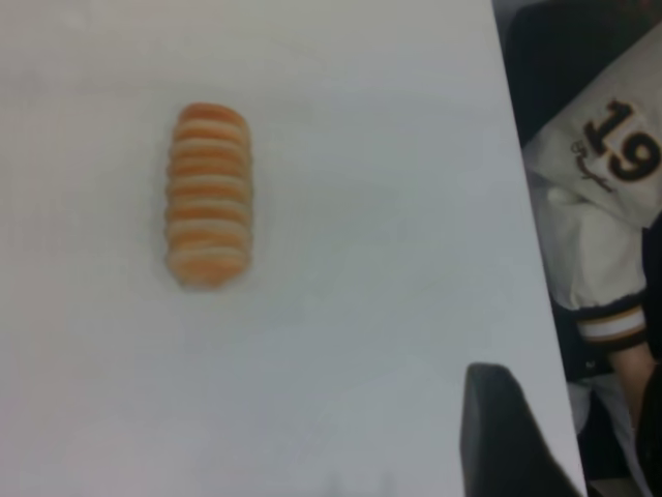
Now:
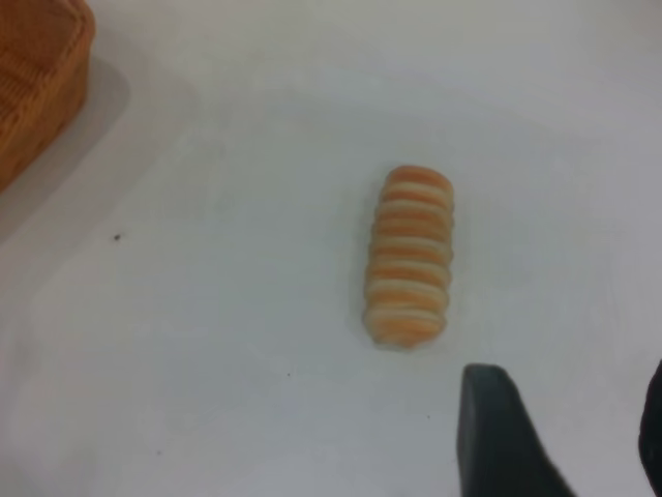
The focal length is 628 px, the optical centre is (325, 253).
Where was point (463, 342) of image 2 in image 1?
[272, 275]
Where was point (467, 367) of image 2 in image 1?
[276, 298]
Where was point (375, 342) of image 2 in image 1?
[181, 282]
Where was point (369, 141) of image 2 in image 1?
[163, 82]
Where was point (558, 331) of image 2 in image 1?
[359, 256]
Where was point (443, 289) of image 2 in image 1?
[246, 225]
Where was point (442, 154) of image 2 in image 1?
[240, 94]
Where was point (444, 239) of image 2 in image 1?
[244, 176]
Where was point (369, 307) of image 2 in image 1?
[172, 248]
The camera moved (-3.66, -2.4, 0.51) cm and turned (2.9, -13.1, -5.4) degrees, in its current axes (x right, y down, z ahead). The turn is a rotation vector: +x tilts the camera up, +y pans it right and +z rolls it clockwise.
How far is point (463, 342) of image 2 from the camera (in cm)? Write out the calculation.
Same point in image 1: (272, 275)
Lens distortion: small
Without the rotation = (272, 275) rotated by (-2.9, 13.1, 5.4) degrees = (413, 309)
Shift in x = 413 - 463 = -50 px
Pixels from centre = 413 - 325 = 88 px
Depth = (focal length * move right - pixels from centre * move ahead) / shift = (628 * (-3.66) - 88 * 0.51) / (-50) = (-2298.48 - 44.88) / (-50) = -2343.36 / (-50) = 46.9 cm
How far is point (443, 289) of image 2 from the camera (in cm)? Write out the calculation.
Same point in image 1: (246, 225)
Lens distortion: small
Without the rotation = (246, 225) rotated by (-2.9, 13.1, 5.4) degrees = (392, 256)
Shift in x = 392 - 443 = -51 px
Pixels from centre = 392 - 325 = 67 px
Depth = (focal length * move right - pixels from centre * move ahead) / shift = (628 * (-3.66) - 67 * 0.51) / (-51) = (-2298.48 - 34.17) / (-51) = -2332.65 / (-51) = 45.7 cm
